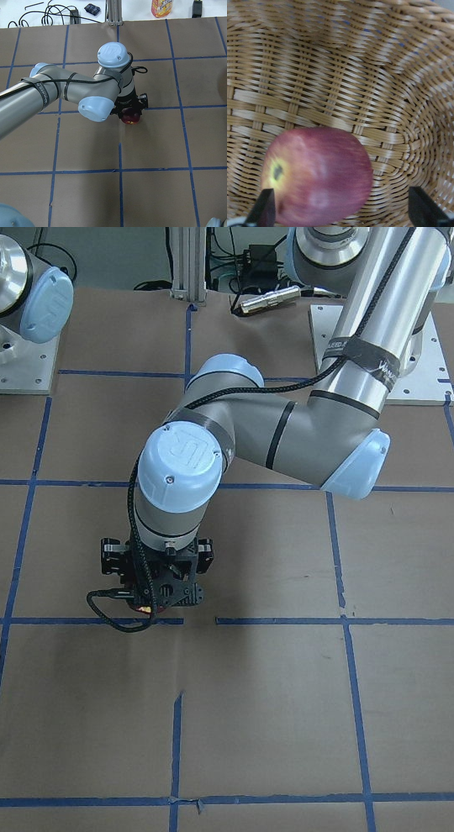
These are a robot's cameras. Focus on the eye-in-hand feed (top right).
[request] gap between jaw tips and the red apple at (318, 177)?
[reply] Approximately 0.8 inches.
